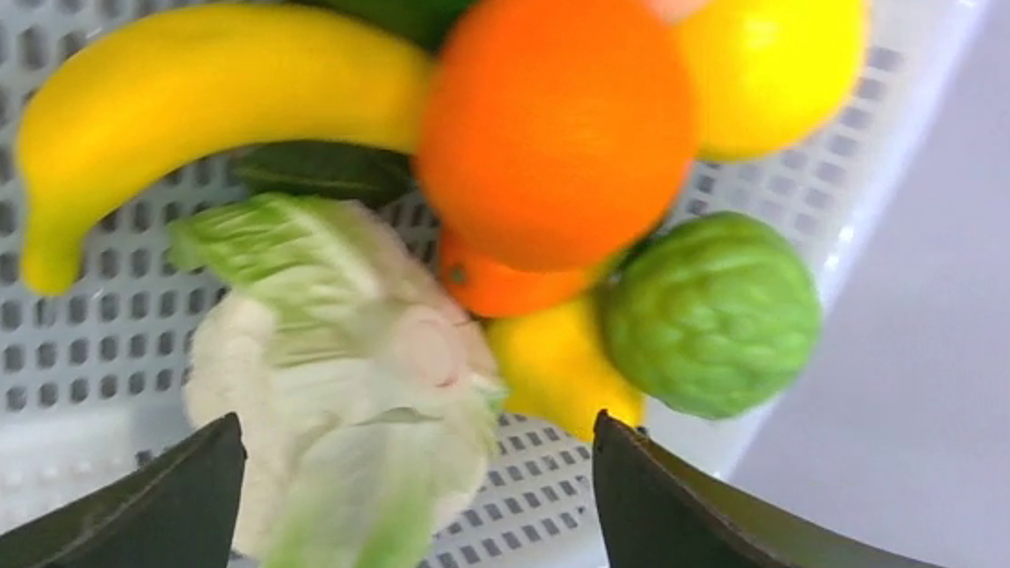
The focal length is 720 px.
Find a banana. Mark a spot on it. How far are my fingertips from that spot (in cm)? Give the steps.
Where the fingertips would meet: at (416, 441), depth ≈ 14.9 cm
Banana: at (192, 84), depth ≈ 17.8 cm
Forward = object depth - fingertip depth = 17.8 - 14.9 = 2.9 cm
Right of the fingertips ≈ -5.6 cm
Down from the fingertips ≈ -8.5 cm
Total distance = √(forward² + right² + down²) = √(2.9² + (-5.6)² + (-8.5)²) = 10.6 cm
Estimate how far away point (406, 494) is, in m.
0.205
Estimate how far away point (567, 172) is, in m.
0.170
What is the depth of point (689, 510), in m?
0.097
